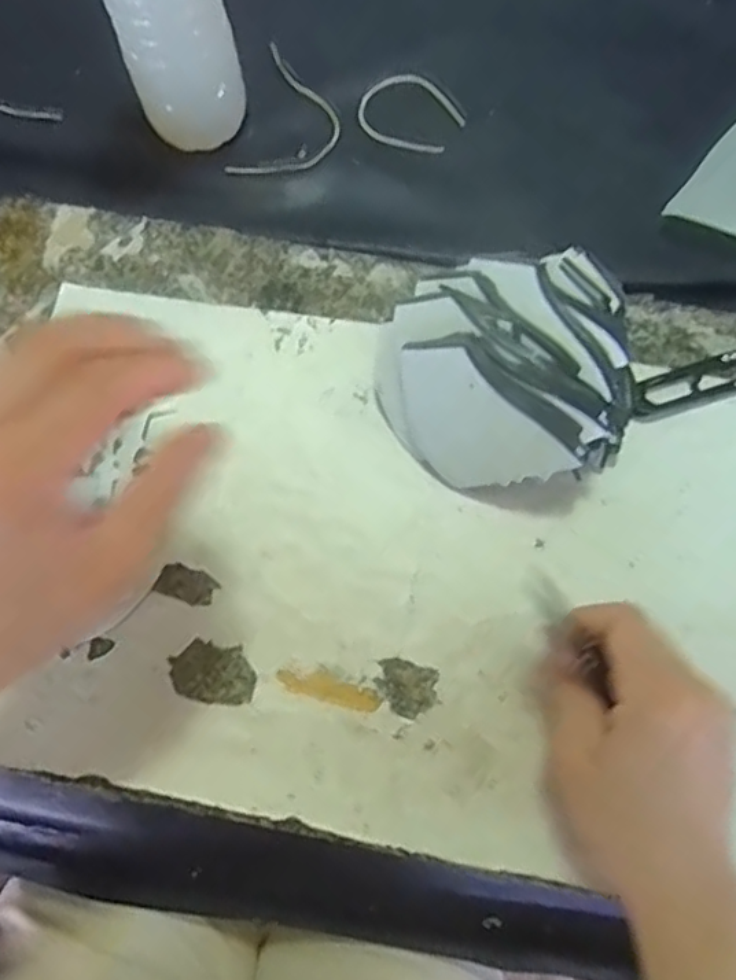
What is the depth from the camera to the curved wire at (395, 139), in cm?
49.1
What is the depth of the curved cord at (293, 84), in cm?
49.1
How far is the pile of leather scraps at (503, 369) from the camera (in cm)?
38.7
